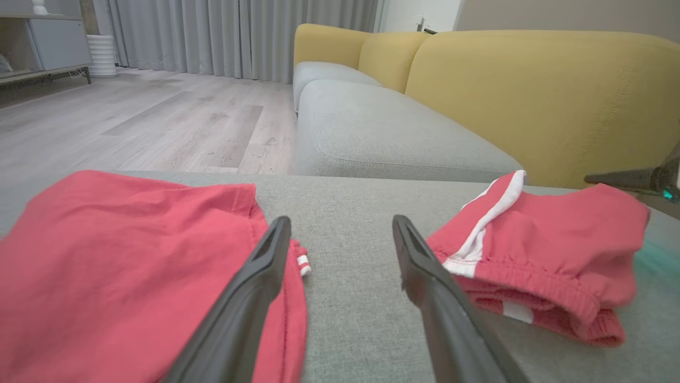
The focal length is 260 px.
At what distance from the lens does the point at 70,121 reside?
133.8 cm

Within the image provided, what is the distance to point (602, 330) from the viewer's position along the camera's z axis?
0.15 meters

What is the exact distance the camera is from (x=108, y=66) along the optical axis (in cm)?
225.7

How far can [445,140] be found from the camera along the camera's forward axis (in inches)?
25.18

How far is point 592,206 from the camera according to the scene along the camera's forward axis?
0.27 m

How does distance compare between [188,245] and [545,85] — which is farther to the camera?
[545,85]

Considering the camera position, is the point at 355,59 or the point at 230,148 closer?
the point at 230,148

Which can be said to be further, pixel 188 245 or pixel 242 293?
pixel 188 245

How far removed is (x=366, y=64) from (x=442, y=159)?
1.97m

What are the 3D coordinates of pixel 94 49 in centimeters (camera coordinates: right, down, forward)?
(-212.9, -133.7, 212.1)

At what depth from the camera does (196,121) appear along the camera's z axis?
5.172ft

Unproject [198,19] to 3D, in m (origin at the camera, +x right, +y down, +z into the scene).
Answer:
(-1.545, -2.003, 2.749)

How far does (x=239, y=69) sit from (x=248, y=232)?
3498 mm

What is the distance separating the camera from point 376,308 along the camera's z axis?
174 millimetres

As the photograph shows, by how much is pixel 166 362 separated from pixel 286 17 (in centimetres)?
357.9

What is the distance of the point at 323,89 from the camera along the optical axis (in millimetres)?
1103

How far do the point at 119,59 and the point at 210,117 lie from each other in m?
2.22

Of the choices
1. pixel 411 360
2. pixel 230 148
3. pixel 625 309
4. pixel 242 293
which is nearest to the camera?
pixel 242 293

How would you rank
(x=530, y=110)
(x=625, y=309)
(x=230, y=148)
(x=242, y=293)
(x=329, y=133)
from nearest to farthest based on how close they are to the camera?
(x=242, y=293)
(x=625, y=309)
(x=329, y=133)
(x=530, y=110)
(x=230, y=148)

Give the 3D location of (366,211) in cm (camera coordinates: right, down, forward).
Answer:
(2.9, 0.9, 27.8)

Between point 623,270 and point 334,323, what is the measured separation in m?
0.21

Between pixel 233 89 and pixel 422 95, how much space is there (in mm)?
1996

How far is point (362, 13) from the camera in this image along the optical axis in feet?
9.84
